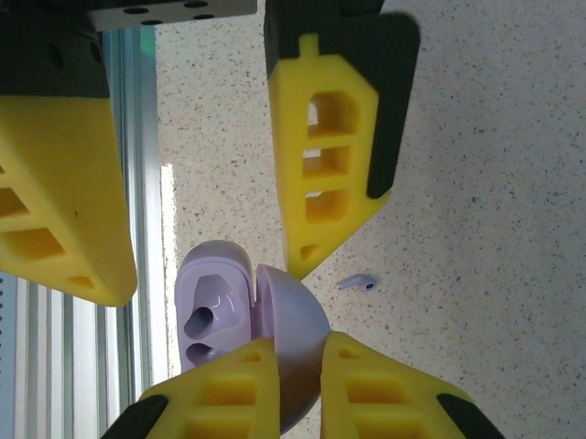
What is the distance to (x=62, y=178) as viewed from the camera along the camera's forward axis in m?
0.080

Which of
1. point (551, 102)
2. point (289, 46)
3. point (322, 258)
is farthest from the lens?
point (551, 102)

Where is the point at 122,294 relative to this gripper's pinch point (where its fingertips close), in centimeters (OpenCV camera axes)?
(-4.9, -1.5, 0.5)

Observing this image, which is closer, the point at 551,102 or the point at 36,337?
the point at 36,337

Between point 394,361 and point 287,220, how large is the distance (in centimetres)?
3.9

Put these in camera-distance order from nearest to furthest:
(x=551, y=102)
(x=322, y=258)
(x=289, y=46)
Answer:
(x=289, y=46) < (x=322, y=258) < (x=551, y=102)

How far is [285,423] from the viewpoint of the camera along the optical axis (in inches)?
3.31

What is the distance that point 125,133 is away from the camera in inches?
13.02

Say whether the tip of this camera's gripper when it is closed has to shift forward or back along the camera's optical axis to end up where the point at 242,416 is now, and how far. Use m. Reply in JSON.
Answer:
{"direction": "back", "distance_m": 0.036}

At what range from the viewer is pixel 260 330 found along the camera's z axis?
0.098 meters

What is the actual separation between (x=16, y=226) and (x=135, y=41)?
0.334 metres

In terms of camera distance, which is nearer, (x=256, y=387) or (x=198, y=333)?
(x=256, y=387)

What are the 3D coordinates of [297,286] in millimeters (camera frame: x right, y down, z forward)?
(1, 16, 88)

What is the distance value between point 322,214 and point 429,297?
0.250m

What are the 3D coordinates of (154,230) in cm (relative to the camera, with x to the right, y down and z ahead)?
(-12.4, 0.6, 31.8)

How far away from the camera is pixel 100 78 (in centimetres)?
9.8

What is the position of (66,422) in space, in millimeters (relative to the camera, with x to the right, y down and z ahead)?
(-191, 166, 296)

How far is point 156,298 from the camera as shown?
12.18 inches

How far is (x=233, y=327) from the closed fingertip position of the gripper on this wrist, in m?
0.019

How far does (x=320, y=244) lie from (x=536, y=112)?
0.336 m

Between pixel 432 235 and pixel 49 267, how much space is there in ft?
0.951

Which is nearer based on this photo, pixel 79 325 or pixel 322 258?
pixel 322 258

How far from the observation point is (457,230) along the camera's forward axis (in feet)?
1.026

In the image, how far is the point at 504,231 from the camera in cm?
31.2

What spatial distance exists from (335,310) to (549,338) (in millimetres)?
182

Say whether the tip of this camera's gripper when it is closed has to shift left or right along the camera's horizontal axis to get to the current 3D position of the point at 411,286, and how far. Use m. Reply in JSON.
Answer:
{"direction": "right", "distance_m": 0.099}

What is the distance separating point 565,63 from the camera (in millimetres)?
332
